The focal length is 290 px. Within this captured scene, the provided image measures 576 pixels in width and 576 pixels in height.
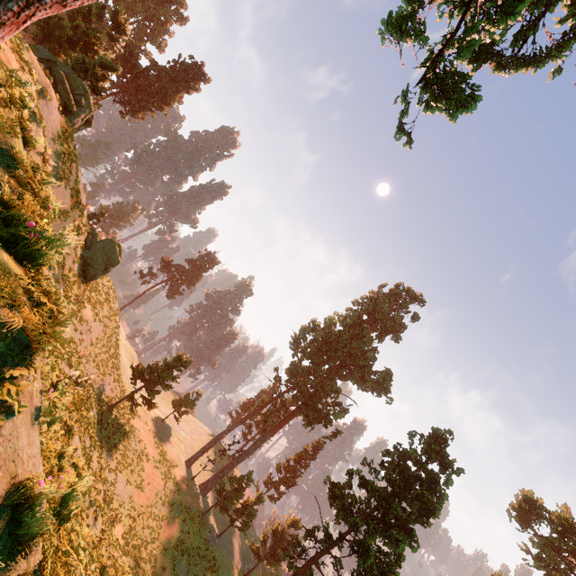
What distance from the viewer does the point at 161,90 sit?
4212 centimetres

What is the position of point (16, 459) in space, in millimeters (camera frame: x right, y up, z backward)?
(-1978, -1250, -2100)

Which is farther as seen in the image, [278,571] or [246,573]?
[278,571]

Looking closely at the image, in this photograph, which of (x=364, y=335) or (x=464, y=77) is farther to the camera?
(x=364, y=335)

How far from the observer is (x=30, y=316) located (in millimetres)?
2494

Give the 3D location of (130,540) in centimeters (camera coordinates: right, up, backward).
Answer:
(-1142, -1826, -2083)

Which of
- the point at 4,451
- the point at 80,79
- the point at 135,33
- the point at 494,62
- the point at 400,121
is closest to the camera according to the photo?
the point at 4,451

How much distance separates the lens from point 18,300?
2479mm

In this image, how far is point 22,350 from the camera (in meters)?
2.36

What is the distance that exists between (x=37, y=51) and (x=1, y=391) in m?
25.2

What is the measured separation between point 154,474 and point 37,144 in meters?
31.8

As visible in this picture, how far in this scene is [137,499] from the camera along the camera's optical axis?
78.9ft

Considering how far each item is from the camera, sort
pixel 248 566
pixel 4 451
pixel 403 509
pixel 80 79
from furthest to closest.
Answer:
pixel 248 566, pixel 403 509, pixel 80 79, pixel 4 451

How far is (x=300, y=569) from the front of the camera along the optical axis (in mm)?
21188

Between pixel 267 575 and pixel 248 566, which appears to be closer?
pixel 248 566

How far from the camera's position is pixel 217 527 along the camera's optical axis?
33500 mm

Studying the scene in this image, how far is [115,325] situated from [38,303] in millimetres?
33222

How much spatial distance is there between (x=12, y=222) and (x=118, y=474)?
93.6 ft

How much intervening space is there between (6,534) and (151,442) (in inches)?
1381

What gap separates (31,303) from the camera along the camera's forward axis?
8.86ft

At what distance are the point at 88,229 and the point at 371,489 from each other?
3072 cm

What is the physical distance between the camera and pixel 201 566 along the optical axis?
25.5 m

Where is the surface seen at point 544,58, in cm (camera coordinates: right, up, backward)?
(1112, 992, -1247)
